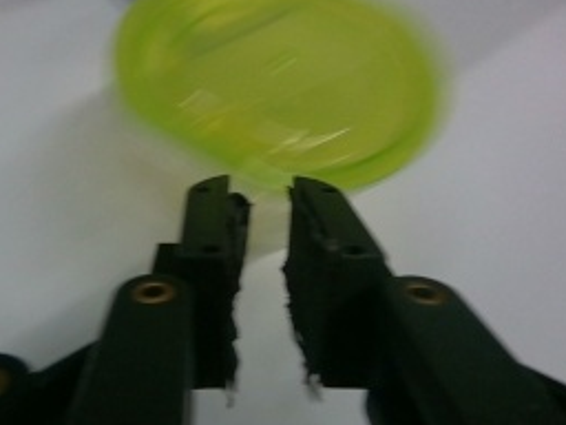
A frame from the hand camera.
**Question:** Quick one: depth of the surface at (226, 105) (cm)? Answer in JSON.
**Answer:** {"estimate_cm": 14.5}

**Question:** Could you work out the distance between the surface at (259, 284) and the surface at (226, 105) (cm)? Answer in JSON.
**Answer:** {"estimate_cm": 6.9}

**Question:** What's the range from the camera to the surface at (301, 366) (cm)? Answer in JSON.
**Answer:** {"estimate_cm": 16.4}

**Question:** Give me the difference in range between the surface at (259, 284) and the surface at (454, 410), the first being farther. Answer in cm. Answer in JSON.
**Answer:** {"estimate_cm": 12.3}

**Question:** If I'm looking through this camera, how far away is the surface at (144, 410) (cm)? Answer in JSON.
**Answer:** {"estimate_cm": 5.1}

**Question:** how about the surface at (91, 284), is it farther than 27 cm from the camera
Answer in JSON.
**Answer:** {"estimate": false}

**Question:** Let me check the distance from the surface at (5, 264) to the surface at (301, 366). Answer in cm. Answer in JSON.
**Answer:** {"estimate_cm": 11.0}

